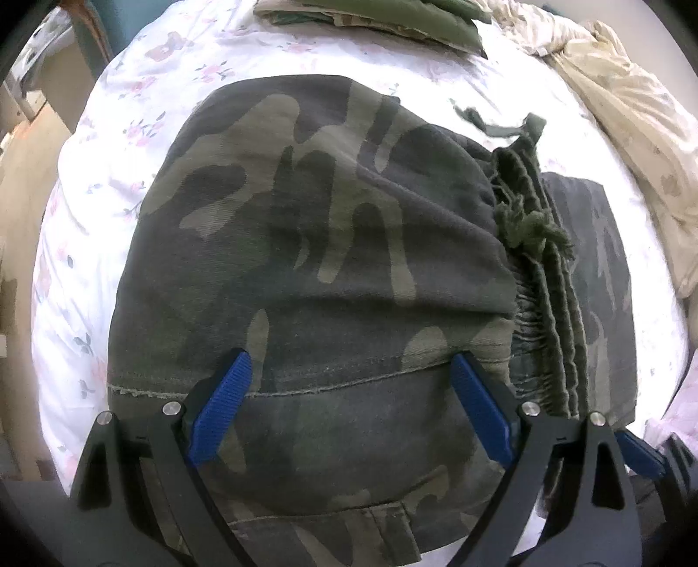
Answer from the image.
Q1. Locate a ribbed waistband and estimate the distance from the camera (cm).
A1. (541, 279), 12.0 cm

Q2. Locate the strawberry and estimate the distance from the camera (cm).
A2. not in view

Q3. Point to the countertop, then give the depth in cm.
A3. no countertop visible

